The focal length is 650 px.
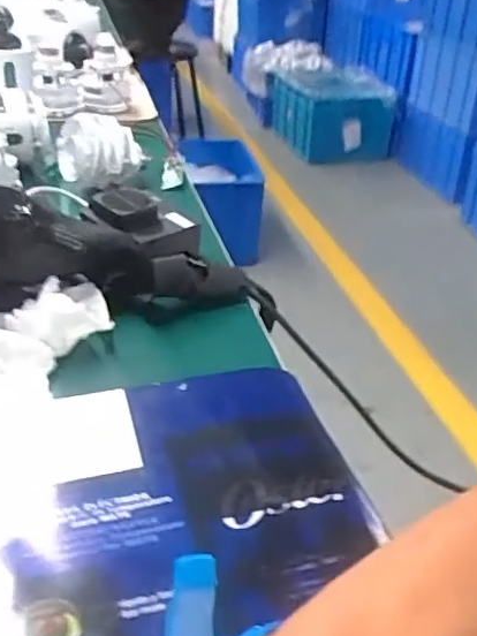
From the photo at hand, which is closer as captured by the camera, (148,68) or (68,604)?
(68,604)

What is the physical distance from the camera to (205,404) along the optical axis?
370mm

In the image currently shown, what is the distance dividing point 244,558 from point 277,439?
0.073 meters

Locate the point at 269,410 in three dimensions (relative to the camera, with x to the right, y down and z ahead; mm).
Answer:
(17, 52, 369)

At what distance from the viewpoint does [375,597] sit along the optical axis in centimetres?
23.4

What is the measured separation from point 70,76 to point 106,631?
72.4cm

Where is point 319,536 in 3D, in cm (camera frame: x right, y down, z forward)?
(3.8, 10.2, 30.8)

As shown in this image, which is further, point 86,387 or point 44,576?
point 86,387

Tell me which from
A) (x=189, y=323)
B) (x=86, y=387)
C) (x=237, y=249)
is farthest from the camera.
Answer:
(x=237, y=249)

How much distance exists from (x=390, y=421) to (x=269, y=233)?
33.75 inches

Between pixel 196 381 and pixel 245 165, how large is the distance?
2025 mm

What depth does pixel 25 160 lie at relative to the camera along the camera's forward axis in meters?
0.636

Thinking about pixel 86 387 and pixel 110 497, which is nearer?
pixel 110 497

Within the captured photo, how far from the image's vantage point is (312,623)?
229 mm

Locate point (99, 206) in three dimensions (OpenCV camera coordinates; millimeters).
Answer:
(-106, -85, 492)

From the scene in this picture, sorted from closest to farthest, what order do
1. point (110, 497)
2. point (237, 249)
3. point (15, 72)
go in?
point (110, 497) < point (15, 72) < point (237, 249)

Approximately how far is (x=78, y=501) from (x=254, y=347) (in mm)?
184

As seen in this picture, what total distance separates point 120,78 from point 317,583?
0.739 metres

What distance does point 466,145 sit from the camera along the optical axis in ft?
8.774

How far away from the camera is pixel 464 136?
2687 mm

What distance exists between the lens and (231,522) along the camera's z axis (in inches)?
12.20

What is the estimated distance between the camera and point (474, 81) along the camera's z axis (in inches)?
100.53

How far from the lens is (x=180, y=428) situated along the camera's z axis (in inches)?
13.98
